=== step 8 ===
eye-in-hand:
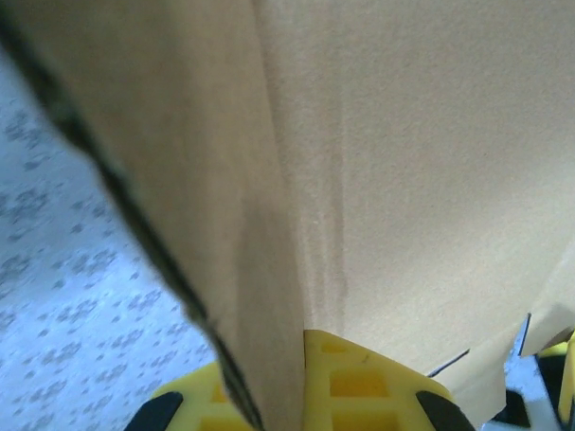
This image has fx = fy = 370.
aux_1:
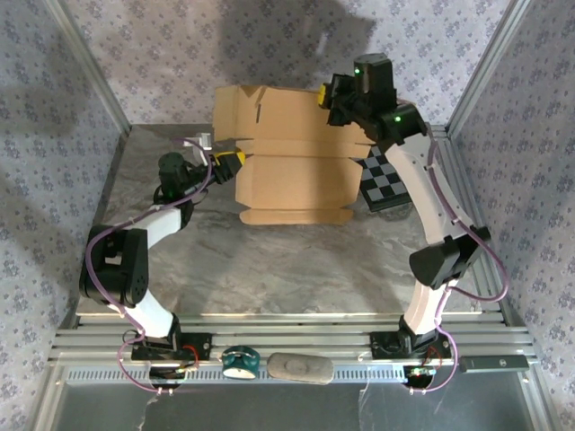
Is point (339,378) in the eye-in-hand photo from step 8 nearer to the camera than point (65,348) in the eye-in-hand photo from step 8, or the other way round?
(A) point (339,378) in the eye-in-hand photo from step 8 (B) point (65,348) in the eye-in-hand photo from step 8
(A)
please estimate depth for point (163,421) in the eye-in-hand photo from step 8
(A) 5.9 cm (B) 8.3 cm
(A)
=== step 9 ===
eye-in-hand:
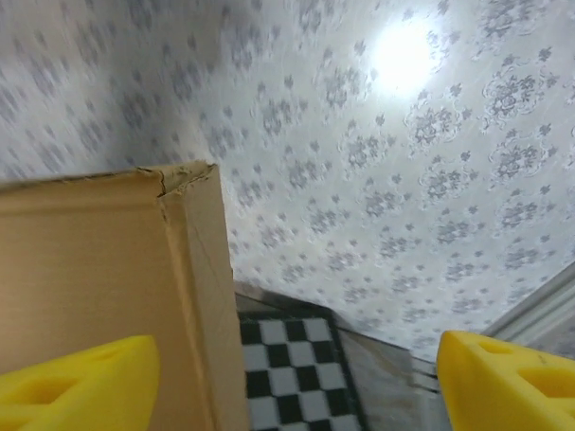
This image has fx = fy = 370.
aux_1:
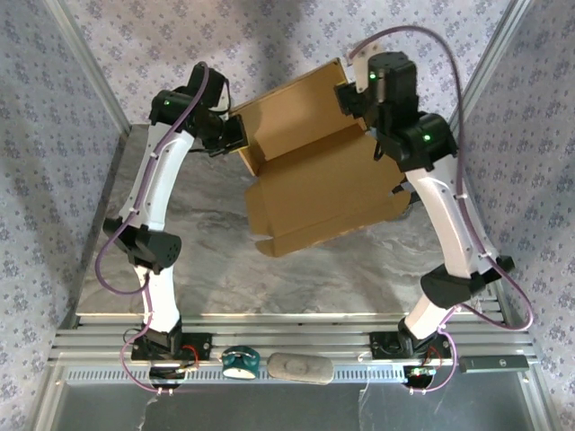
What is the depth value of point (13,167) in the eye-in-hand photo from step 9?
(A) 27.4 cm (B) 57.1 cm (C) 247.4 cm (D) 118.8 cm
(B)
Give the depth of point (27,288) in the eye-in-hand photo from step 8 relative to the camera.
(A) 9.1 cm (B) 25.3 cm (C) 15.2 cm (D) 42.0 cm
(D)
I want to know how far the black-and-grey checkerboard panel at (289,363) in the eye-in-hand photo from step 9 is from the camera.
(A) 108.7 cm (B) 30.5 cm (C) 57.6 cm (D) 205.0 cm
(C)
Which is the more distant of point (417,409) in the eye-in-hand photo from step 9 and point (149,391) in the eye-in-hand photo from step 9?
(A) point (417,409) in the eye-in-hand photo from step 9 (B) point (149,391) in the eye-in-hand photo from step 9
(A)
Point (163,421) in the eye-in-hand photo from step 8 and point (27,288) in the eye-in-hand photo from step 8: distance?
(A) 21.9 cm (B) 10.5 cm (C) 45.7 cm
(C)
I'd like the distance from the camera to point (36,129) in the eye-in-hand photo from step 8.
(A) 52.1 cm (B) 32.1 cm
(B)
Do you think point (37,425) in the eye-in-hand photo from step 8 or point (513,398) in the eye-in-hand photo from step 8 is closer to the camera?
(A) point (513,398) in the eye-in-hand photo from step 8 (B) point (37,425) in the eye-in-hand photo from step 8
(A)
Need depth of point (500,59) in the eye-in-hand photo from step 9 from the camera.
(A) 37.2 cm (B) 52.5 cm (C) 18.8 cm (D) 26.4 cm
(A)
